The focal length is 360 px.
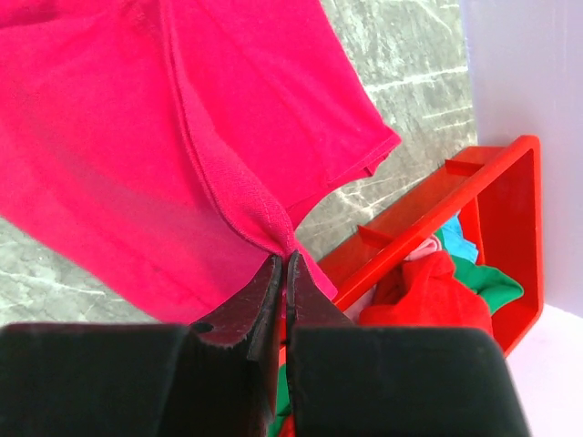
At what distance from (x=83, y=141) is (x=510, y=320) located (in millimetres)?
562

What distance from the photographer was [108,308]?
10.29 inches

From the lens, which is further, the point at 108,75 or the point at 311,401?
the point at 108,75

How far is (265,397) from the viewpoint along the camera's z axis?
0.071 m

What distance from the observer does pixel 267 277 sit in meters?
0.112

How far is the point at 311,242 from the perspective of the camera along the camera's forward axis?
35.1 cm

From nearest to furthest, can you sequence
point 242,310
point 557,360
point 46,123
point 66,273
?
point 242,310 → point 46,123 → point 66,273 → point 557,360

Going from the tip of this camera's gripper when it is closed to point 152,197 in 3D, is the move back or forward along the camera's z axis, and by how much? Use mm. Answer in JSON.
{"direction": "forward", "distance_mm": 78}

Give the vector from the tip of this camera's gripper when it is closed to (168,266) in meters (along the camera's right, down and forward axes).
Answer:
(-0.085, 0.016, 0.098)

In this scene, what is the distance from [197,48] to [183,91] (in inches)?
1.86

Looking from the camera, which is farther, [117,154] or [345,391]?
[117,154]

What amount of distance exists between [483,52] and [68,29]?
1.299ft

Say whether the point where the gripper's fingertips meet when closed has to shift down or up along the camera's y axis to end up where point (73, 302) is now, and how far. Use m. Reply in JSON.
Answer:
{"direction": "down", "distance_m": 0.042}

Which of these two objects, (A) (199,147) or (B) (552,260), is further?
(B) (552,260)

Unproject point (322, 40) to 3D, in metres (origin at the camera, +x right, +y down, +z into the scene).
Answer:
(0.019, -0.144, 0.291)

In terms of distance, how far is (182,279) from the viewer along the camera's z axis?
0.824 ft

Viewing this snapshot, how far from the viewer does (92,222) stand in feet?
0.748

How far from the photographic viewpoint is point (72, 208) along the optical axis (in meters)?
0.222

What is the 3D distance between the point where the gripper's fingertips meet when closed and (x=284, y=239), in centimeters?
2.0

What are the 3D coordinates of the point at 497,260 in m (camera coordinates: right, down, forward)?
(0.287, 0.063, 0.512)

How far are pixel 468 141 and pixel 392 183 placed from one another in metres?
0.138

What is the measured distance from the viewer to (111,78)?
0.688 feet

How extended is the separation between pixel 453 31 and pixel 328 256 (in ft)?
0.916

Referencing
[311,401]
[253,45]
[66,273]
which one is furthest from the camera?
[253,45]

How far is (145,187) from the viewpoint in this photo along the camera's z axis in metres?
0.224

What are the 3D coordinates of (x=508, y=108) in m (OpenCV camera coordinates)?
(0.243, -0.125, 0.410)

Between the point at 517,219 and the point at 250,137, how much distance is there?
364 mm
